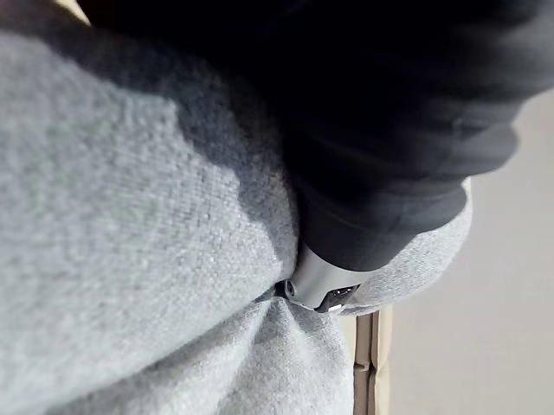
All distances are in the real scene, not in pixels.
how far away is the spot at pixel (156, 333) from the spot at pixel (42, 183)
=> approx. 4.0 cm
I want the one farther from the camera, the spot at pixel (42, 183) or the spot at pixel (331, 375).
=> the spot at pixel (331, 375)
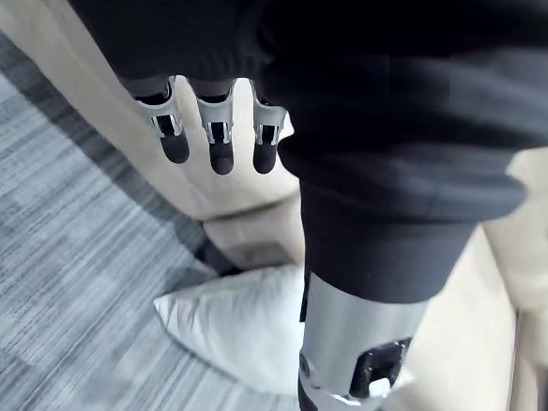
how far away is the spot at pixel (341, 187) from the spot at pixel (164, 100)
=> approx. 9.5 cm
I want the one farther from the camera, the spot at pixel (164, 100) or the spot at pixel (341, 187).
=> the spot at pixel (164, 100)
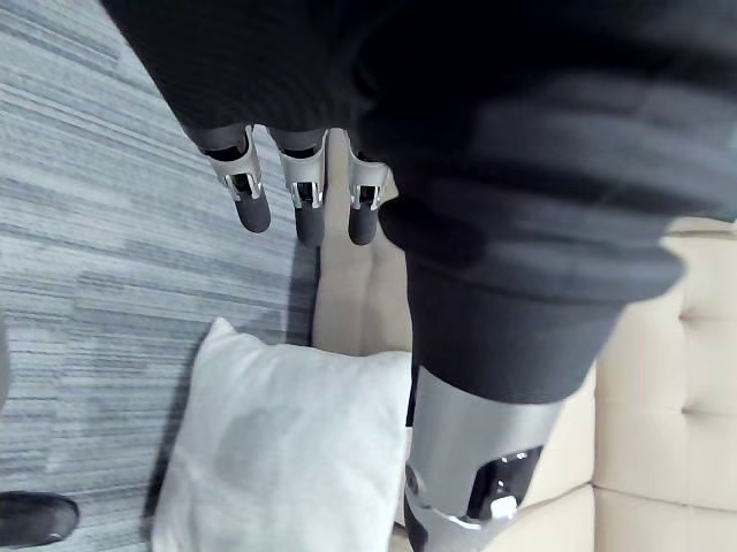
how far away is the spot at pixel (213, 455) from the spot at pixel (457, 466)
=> approx. 50.0 cm
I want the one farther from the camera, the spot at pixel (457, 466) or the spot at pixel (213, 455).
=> the spot at pixel (213, 455)
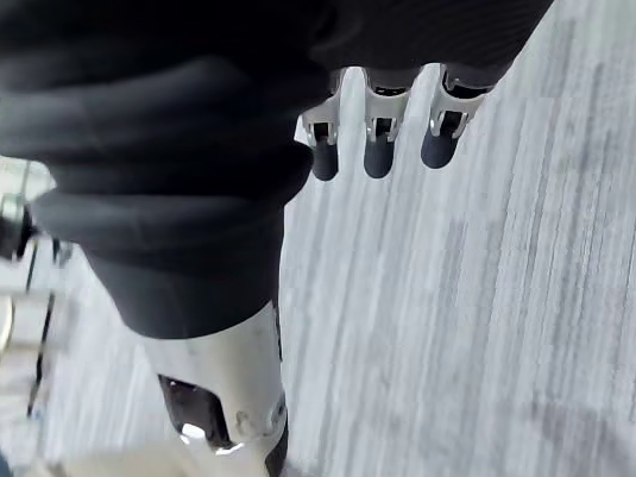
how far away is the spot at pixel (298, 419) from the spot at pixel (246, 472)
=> approx. 89.1 cm
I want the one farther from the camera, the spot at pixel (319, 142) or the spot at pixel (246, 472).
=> the spot at pixel (319, 142)
